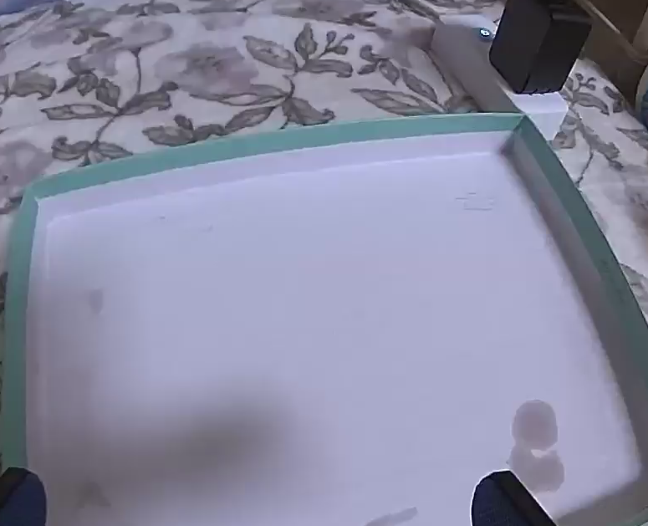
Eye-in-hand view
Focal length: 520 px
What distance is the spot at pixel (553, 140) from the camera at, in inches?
12.8 inches

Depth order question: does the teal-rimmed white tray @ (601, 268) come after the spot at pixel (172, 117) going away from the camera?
no

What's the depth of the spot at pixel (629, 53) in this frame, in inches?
16.2 inches

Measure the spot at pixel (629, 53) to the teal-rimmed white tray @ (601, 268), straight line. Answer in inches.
12.3 inches

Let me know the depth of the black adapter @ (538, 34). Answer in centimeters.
26.5 centimeters

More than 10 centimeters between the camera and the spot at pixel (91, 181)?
yes

